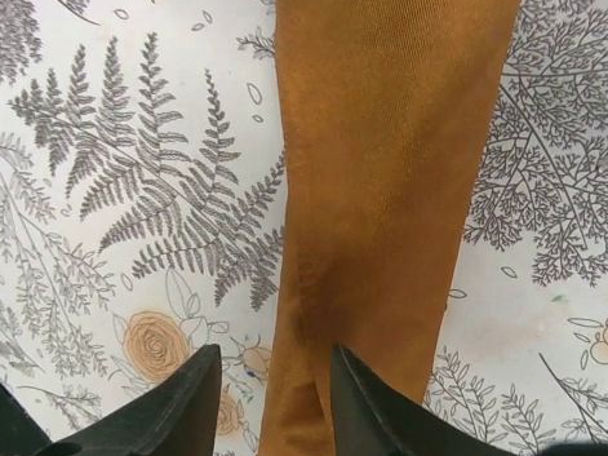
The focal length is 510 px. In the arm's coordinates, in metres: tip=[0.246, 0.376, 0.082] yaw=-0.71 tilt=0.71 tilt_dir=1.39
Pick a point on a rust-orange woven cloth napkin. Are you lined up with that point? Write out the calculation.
Rust-orange woven cloth napkin: pixel (389, 60)
Going straight down, the gripper lands at: (310, 324)
Error right in the picture ≈ 0.022 m
Error up in the picture ≈ 0.083 m
Picture right, in the arm's axes = (cos(yaw), sin(yaw)) = (cos(-0.71), sin(-0.71)) = (0.758, -0.652)
Picture up, in the arm's axes = (-sin(yaw), cos(yaw)) = (0.652, 0.758)
Move = error right × picture right + error up × picture up = 0.022 × (0.758, -0.652) + 0.083 × (0.652, 0.758) = (0.071, 0.049) m
New position = tip + move = (0.246, 0.376) + (0.071, 0.049) = (0.317, 0.425) m
Length of the move = √(0.071² + 0.049²) = 0.086 m
Lined up (within 0.02 m)? 0.086 ≥ 0.02, so no
